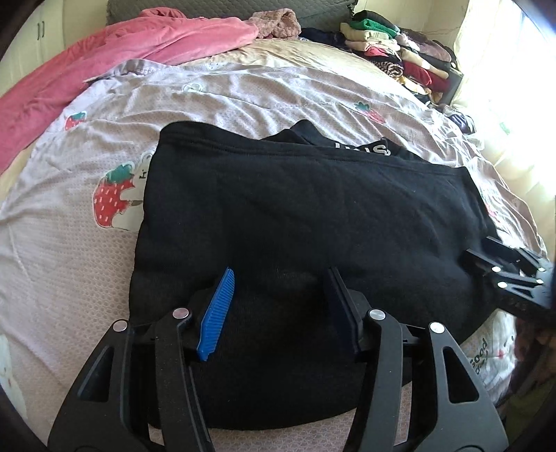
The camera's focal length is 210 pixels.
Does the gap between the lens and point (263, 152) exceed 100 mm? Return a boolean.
true
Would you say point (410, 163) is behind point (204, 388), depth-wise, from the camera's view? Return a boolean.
true
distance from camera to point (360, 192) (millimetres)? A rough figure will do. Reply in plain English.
The depth is 165 mm.
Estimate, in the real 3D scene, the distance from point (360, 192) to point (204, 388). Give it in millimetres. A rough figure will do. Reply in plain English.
Best guess: 172 mm.
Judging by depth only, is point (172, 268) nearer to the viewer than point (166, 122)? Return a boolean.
true
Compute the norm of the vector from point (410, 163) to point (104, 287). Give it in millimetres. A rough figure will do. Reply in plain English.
Somewhere around 333 mm.
